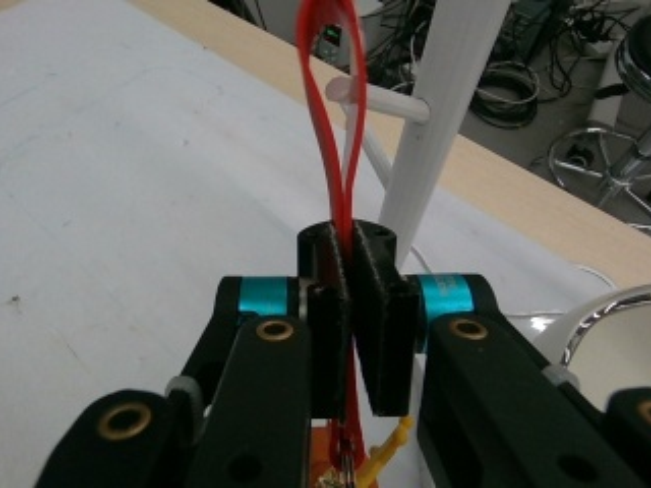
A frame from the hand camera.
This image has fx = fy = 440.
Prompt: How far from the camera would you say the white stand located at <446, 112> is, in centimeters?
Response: About 15.1 cm.

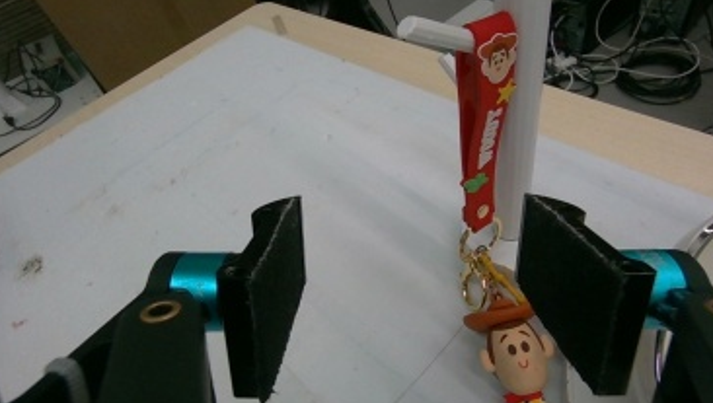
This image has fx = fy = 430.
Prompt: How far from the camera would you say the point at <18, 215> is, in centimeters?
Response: About 39.8 cm.

